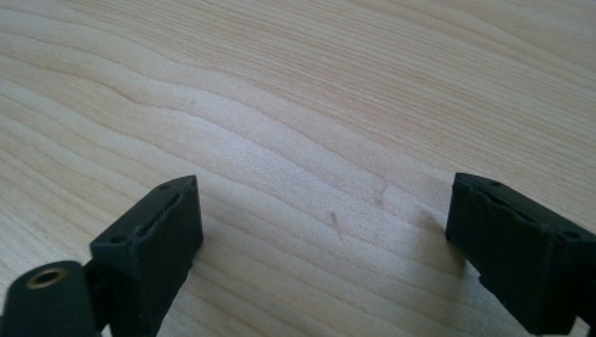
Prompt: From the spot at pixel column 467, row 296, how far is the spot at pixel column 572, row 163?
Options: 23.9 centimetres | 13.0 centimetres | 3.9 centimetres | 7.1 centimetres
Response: 7.1 centimetres

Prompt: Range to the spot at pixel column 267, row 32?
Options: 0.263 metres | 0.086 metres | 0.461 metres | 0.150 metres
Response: 0.150 metres

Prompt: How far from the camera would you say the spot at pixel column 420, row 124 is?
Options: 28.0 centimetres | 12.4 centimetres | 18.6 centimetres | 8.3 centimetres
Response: 12.4 centimetres

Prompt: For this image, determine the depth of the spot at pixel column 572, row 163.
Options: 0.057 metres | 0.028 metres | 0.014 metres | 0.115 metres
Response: 0.115 metres

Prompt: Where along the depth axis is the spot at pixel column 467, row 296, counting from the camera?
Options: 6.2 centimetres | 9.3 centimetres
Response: 9.3 centimetres

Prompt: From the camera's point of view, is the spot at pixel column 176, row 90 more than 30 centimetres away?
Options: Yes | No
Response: No

